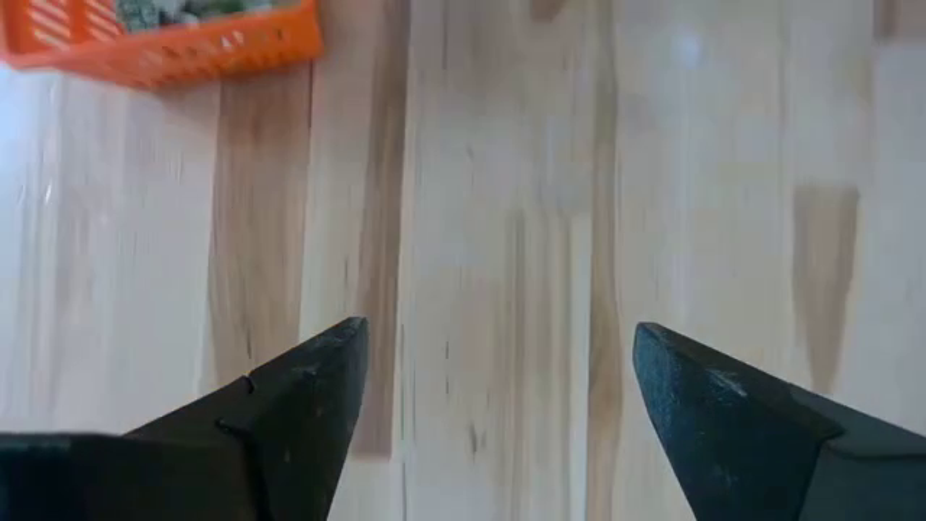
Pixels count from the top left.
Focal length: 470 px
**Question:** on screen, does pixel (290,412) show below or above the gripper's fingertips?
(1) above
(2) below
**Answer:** 2

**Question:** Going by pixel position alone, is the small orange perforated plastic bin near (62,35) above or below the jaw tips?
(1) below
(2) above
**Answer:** 2

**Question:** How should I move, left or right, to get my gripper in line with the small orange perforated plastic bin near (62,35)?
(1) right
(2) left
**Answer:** 2

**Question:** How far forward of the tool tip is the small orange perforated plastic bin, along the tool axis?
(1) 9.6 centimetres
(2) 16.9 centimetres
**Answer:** 1

